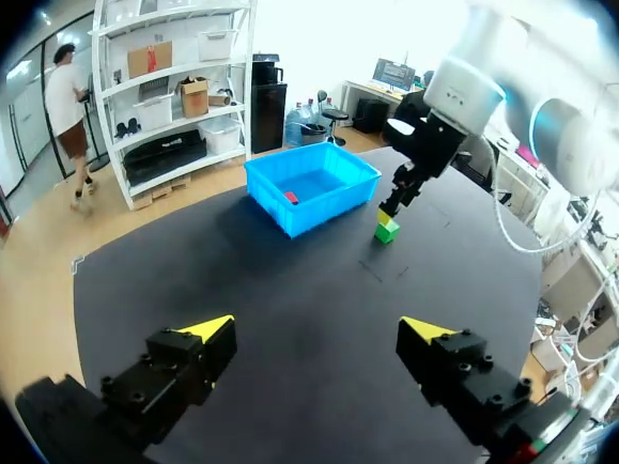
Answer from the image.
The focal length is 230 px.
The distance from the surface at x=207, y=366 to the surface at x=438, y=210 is 576 millimetres.
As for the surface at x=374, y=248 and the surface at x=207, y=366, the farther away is the surface at x=374, y=248.
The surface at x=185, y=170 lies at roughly 1554 millimetres from the camera.
